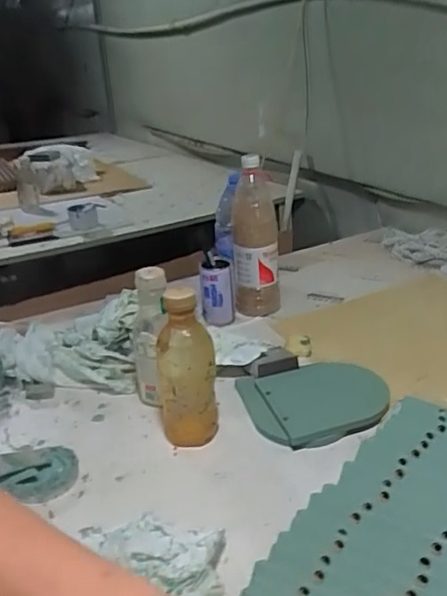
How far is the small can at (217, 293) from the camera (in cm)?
110.9
